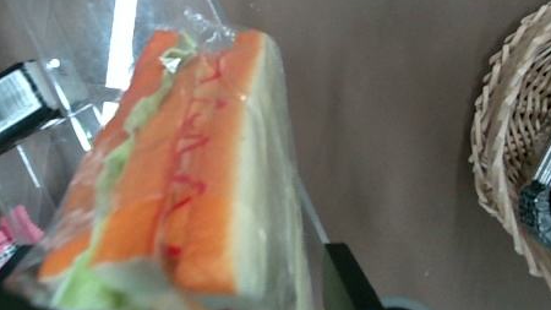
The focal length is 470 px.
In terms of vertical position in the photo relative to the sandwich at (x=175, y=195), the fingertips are further down.
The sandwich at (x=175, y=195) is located 6.2 centimeters from the end effector's fingertips.
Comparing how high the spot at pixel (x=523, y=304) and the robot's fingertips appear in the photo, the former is lower.
